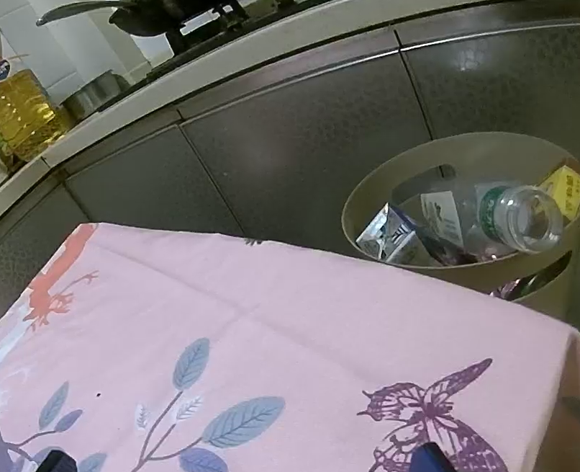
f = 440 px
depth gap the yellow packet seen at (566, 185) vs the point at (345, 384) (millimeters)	68
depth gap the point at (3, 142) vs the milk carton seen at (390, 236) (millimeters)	675
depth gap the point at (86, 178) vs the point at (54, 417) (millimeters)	606
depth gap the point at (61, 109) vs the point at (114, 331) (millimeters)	790
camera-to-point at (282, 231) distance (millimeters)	777
